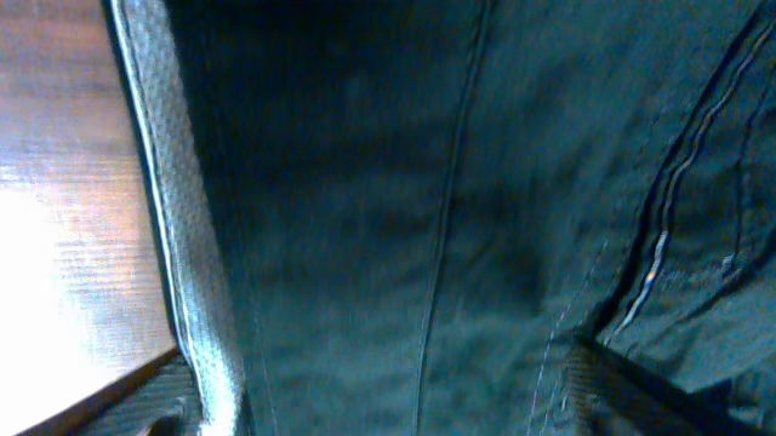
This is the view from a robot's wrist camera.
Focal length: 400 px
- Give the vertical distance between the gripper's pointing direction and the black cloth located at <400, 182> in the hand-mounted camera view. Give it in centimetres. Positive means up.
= +4.3
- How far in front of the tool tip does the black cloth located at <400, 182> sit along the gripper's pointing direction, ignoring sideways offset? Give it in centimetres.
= 0.7
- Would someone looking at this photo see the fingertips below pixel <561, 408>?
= no
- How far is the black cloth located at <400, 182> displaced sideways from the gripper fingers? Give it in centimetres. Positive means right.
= +0.3
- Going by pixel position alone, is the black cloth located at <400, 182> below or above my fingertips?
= above
